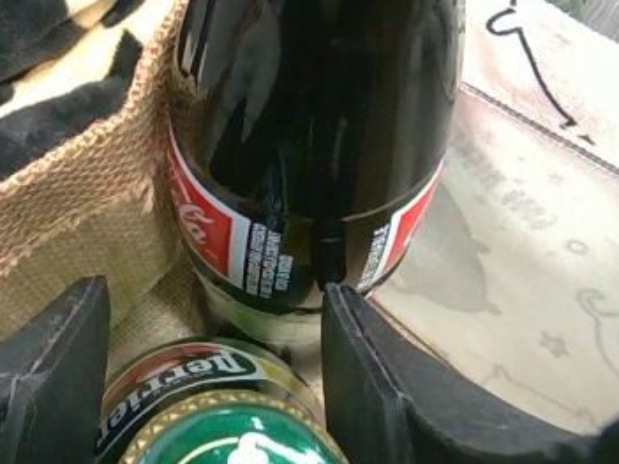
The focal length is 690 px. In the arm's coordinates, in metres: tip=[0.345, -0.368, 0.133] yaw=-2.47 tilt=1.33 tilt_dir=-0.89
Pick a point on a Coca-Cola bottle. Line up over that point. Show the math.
Coca-Cola bottle: at (320, 44)
Going straight down, the gripper lands at: (210, 298)
Gap right in the image ≈ 0.017 m
Gap up in the image ≈ 0.012 m
Image right, in the arm's axes = (cos(yaw), sin(yaw)) = (cos(-2.47), sin(-2.47)) = (-0.783, -0.622)
Image up, in the arm's axes = (-sin(yaw), cos(yaw)) = (0.622, -0.783)
Move = gap right × image right + gap up × image up = 0.017 × (-0.783, -0.622) + 0.012 × (0.622, -0.783) = (-0.006, -0.020) m
New position = tip + move = (0.345, -0.368) + (-0.006, -0.020) = (0.339, -0.388) m
Length of the move = √((-0.006)² + (-0.020)²) = 0.021 m
Already lined up (within 0.02 m)? 0.021 ≥ 0.02, so no
